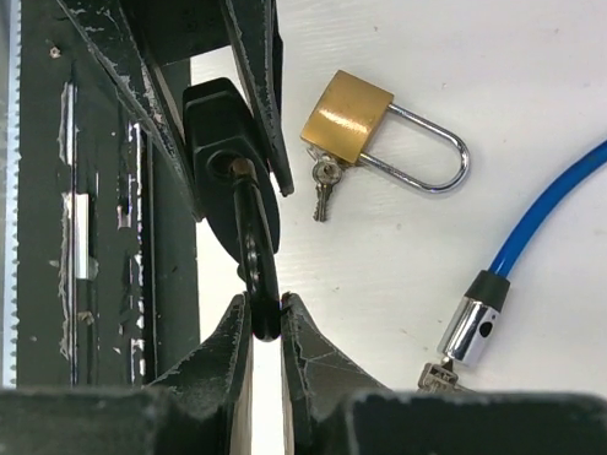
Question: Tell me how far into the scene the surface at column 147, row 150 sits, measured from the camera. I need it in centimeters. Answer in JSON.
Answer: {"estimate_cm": 38.7}

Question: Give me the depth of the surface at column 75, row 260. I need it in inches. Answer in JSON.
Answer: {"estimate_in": 14.7}

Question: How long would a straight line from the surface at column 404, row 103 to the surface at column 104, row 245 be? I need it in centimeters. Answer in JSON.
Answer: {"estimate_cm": 25.4}

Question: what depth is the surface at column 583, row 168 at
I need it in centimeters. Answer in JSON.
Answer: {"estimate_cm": 31.5}

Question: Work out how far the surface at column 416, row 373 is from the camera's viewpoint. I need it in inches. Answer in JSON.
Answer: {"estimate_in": 12.7}

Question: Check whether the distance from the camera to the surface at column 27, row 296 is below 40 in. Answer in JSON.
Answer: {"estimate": true}

